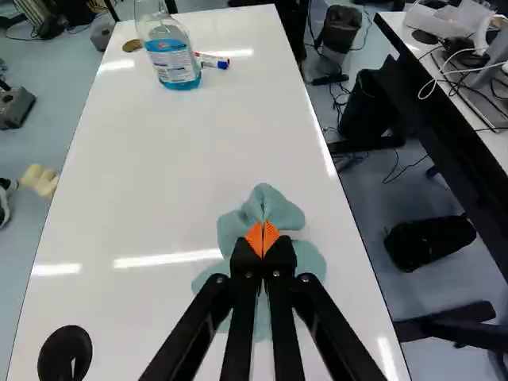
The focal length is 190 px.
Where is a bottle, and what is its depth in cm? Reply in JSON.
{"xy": [163, 36], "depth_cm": 39.5}
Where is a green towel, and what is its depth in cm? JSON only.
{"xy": [311, 261], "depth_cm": 26.9}
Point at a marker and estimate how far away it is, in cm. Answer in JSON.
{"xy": [214, 61], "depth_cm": 55.0}
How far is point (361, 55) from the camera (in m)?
1.906
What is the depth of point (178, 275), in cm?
31.8
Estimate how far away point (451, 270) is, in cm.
104.0
